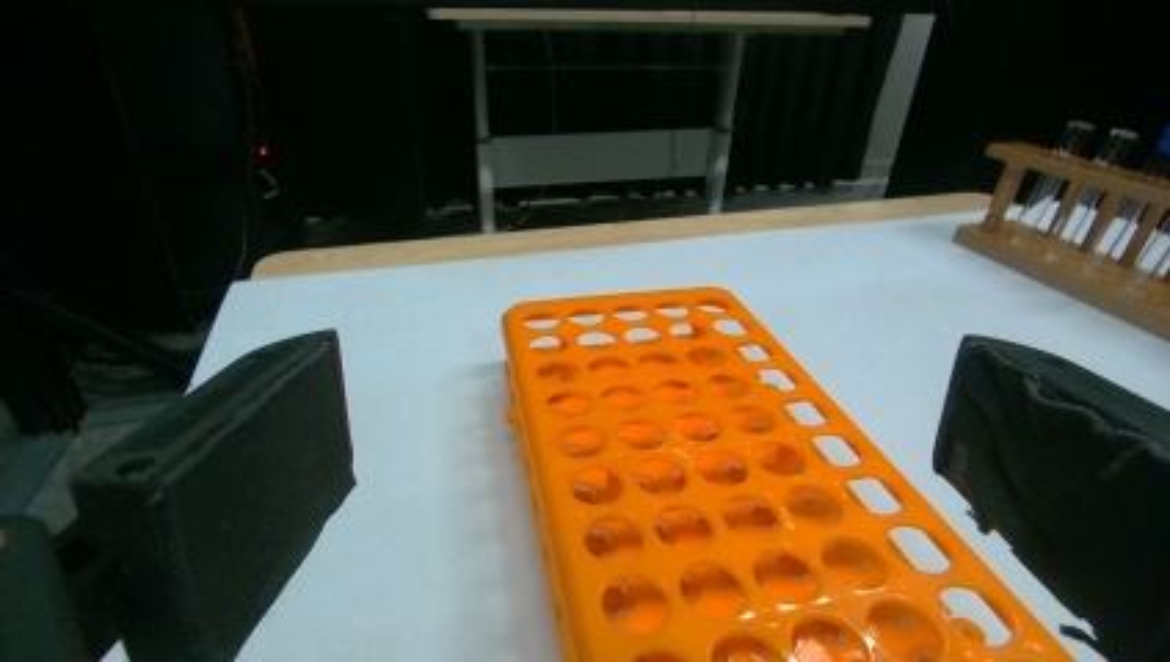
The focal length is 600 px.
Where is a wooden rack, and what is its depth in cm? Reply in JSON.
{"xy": [1116, 282], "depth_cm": 43.0}
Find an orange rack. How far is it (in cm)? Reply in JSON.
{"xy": [746, 544], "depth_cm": 18.0}
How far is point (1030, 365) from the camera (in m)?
0.07
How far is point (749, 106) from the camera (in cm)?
233.4
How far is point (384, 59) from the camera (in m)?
1.52
